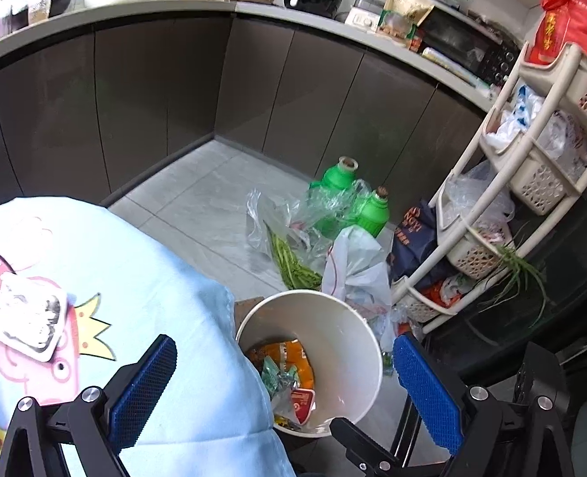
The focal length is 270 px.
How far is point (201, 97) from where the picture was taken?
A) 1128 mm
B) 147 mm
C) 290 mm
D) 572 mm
A
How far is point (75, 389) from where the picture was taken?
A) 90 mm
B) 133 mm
B
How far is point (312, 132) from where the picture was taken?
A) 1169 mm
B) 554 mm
A
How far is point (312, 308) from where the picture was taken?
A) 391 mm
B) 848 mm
A
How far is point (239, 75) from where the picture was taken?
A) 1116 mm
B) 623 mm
A
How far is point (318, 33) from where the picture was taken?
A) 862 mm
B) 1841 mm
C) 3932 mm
A
